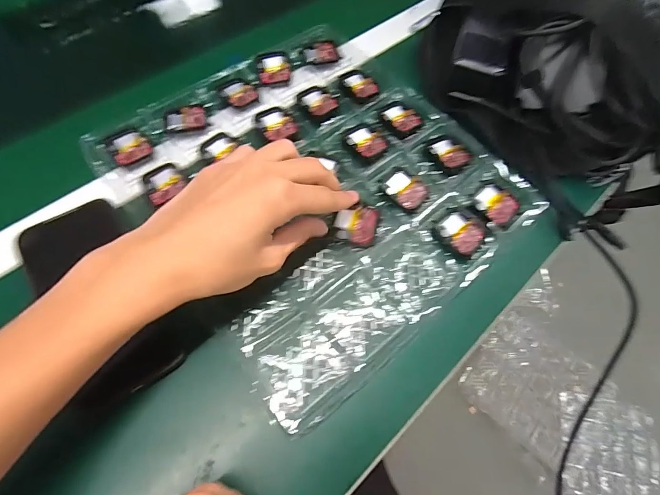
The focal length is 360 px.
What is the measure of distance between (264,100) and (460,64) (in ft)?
0.683

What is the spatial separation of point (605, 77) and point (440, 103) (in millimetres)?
148

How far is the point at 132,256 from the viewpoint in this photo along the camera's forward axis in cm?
20.6

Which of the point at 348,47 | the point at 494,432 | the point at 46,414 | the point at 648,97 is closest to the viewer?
the point at 46,414

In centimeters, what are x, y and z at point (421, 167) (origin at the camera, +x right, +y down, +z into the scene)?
(9.2, -8.1, 36.5)

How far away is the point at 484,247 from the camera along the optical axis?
33.0 cm

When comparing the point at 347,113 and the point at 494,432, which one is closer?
the point at 347,113

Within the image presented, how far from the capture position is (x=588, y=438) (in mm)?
883

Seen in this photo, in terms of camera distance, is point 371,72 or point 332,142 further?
point 371,72

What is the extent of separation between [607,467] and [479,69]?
3.294ft

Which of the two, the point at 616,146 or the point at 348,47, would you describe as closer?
the point at 616,146

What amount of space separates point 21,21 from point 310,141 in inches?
21.12

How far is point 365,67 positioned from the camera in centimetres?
42.6

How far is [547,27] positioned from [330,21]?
13.60 inches

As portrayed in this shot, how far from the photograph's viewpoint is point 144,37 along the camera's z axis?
0.700 meters

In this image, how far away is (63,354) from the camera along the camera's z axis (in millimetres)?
173

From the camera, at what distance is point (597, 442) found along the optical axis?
88.6 cm

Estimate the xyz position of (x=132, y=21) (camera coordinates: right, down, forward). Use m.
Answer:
(-0.365, -0.419, 0.668)

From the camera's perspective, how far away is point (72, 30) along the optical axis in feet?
1.980

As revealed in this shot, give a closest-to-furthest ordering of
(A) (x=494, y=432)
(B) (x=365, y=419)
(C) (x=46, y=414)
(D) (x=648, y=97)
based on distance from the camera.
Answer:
(C) (x=46, y=414)
(B) (x=365, y=419)
(D) (x=648, y=97)
(A) (x=494, y=432)

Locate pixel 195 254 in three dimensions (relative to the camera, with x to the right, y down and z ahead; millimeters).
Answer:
(-79, 4, 211)

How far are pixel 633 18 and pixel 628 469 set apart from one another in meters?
1.022

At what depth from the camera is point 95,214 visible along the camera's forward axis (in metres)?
0.310
